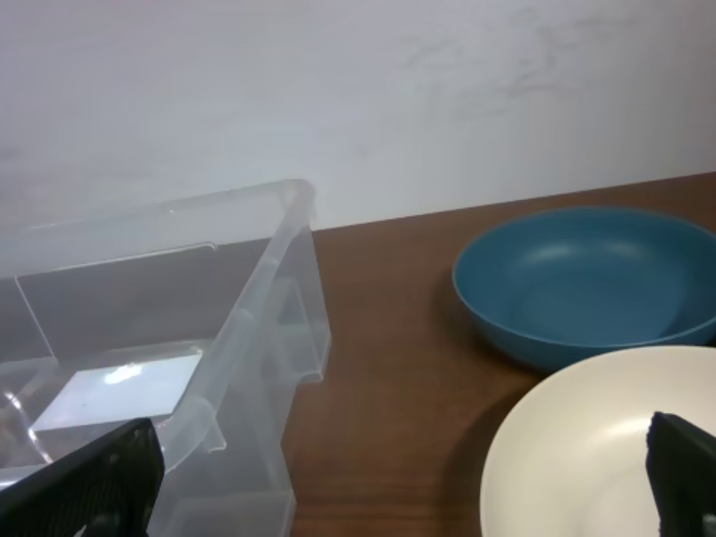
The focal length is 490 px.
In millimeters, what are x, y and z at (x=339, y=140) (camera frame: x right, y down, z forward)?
(-21, -156, 593)

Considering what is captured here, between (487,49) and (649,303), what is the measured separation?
326 millimetres

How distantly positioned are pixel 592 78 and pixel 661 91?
82 millimetres

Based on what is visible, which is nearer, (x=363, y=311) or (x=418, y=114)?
(x=363, y=311)

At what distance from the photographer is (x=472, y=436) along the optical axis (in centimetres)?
29.8

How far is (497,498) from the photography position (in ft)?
0.75

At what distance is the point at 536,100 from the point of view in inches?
21.46

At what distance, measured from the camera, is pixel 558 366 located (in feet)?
1.02

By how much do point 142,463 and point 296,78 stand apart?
1.759 ft

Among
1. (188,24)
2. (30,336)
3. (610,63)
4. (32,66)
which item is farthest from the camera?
(32,66)

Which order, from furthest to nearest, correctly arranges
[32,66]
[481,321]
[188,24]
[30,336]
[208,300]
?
[32,66] > [188,24] > [30,336] > [208,300] > [481,321]

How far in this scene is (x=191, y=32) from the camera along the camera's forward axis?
55.4cm

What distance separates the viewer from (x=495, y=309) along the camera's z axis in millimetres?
404

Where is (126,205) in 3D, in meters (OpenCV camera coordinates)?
(-0.307, -0.084, 0.664)

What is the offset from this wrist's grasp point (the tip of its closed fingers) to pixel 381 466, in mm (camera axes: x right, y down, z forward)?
(8, 87, 201)

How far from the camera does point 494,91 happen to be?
21.49 inches

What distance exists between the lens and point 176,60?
57.1 centimetres

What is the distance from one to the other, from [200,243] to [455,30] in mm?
357

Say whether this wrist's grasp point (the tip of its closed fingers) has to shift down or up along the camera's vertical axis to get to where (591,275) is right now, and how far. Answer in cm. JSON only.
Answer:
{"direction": "up", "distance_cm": 2.8}

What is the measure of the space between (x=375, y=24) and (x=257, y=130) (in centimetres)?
18.6

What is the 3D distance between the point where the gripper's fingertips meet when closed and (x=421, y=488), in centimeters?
20.6

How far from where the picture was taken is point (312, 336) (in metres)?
0.39

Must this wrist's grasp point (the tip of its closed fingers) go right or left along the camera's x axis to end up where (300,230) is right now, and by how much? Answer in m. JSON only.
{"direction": "left", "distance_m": 0.046}

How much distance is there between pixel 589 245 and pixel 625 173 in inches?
7.50

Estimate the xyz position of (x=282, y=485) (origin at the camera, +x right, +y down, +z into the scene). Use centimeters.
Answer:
(-4.5, 13.1, 29.5)

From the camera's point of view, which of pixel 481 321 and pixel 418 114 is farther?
pixel 418 114
